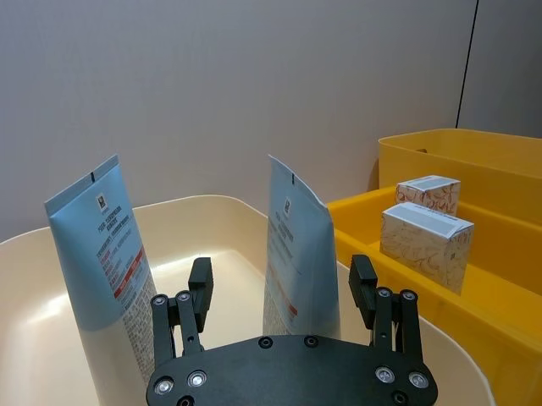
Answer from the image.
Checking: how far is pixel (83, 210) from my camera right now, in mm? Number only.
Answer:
144
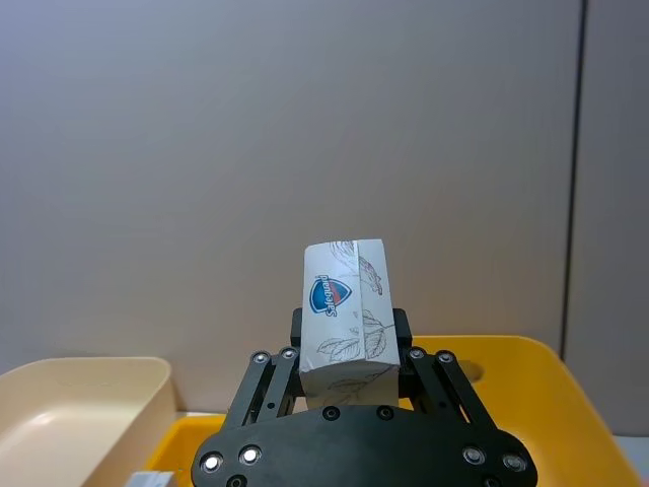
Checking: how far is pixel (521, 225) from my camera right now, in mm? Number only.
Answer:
376
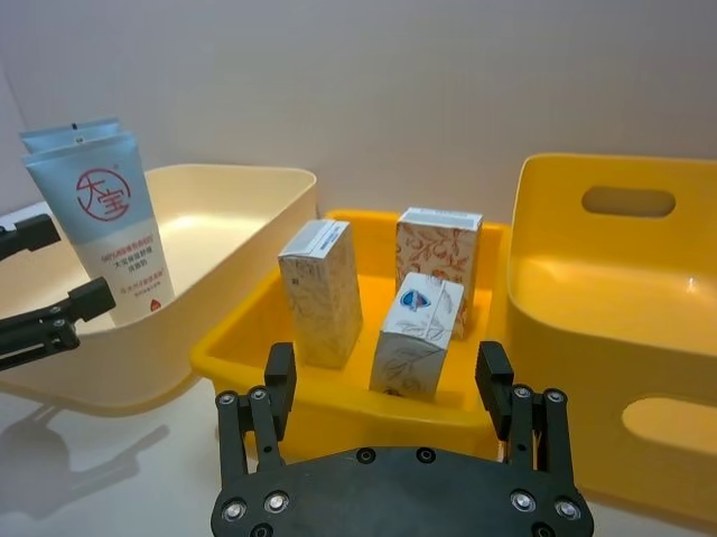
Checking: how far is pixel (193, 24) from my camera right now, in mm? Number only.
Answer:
508
